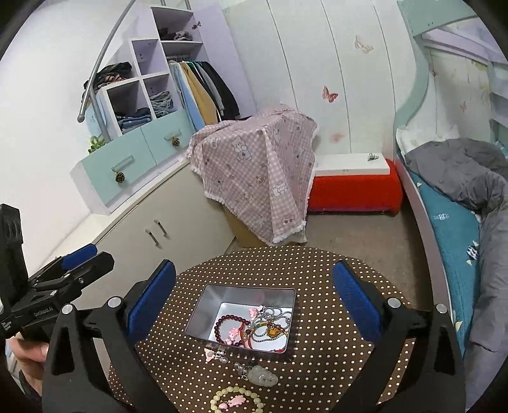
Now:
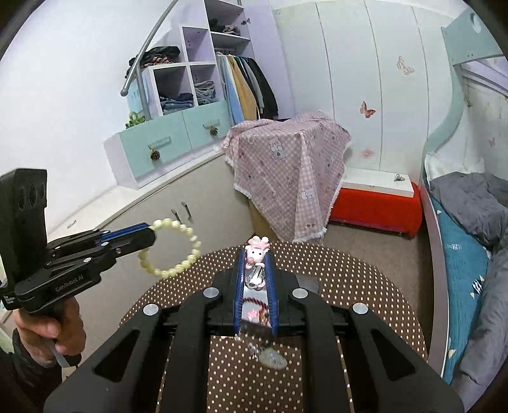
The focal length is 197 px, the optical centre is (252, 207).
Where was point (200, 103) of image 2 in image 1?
[158, 116]
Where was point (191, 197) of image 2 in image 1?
[163, 213]
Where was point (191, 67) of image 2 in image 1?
[145, 80]
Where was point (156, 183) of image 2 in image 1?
[125, 205]
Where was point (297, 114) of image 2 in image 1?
[259, 110]
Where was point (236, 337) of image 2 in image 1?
[221, 359]
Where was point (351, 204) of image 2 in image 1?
[328, 191]
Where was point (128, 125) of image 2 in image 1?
[90, 151]
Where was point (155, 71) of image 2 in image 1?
[108, 90]
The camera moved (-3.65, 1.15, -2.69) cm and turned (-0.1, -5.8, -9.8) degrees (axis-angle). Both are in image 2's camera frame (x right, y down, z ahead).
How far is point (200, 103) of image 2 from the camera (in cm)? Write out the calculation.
In image 1: (158, 116)
Lens distortion: too large to triangulate
Depth by eye: about 103.6 cm
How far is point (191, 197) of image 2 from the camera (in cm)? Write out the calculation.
In image 1: (163, 213)
Lens distortion: too large to triangulate
Depth by eye: about 96.2 cm
